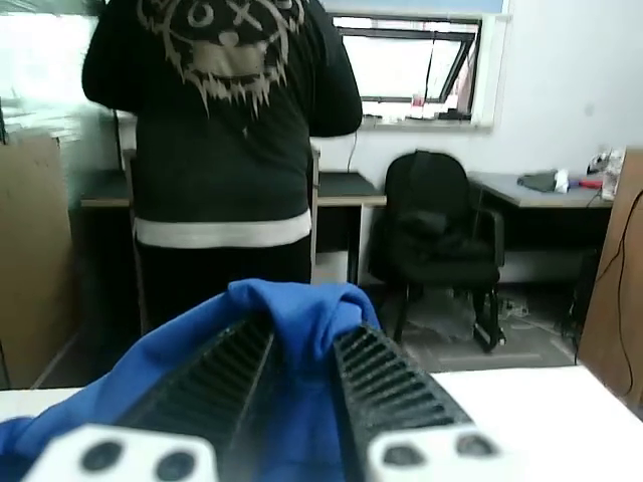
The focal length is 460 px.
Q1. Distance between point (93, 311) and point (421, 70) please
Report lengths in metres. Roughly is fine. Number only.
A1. 1.7

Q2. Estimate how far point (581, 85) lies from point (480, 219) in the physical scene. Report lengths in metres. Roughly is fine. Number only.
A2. 0.9

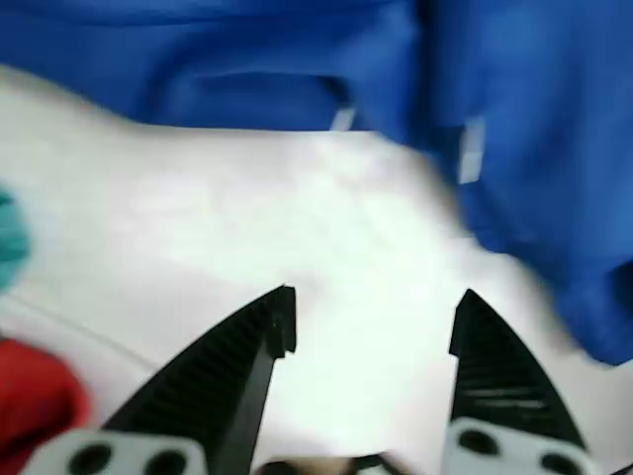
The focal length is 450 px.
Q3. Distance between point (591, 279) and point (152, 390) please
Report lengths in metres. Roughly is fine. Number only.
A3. 0.2

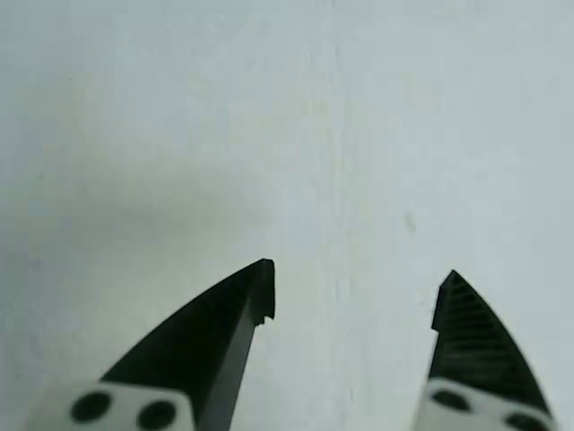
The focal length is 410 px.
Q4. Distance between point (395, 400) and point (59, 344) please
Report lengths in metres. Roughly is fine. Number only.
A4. 0.2

